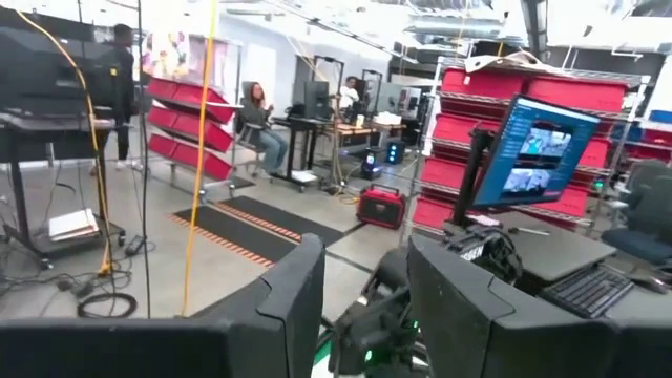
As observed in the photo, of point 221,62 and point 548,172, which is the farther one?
point 221,62

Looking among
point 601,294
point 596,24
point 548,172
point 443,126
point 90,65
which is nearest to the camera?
point 601,294

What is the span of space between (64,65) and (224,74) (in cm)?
189.7

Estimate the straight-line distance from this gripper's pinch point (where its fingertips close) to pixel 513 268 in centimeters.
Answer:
57.0

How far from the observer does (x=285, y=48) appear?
212.18 inches

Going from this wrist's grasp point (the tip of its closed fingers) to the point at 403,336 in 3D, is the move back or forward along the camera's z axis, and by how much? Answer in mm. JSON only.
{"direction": "forward", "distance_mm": 339}

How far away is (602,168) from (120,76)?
10.805 feet

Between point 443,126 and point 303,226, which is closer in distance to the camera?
point 443,126

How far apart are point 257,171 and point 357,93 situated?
195.6cm

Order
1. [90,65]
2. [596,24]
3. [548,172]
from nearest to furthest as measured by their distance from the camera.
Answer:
[548,172], [90,65], [596,24]

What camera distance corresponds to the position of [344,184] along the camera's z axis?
5083 millimetres

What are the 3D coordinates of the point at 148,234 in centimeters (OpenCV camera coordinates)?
(-169.3, 37.7, 300.7)

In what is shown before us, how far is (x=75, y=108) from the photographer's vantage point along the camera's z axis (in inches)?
87.44

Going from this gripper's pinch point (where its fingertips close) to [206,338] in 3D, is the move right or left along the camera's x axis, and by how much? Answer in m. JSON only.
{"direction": "left", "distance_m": 0.024}

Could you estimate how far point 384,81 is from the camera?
5532mm

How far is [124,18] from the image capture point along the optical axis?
376.8 cm

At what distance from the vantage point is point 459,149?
267.5cm

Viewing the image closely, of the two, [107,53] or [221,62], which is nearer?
[107,53]

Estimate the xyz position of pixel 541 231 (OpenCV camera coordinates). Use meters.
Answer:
(0.897, 0.174, 1.497)

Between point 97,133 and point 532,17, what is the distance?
13.490ft

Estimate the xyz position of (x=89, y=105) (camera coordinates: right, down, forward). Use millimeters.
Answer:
(-1616, -563, 2183)

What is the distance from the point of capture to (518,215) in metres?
1.654

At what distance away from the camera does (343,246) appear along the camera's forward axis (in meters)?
3.342

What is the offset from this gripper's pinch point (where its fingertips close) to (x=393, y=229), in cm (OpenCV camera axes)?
(61.4, 40.7, 380.1)

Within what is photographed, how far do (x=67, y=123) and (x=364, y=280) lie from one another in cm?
237.3

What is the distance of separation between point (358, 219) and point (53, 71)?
3.007m

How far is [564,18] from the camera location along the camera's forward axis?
431.0cm
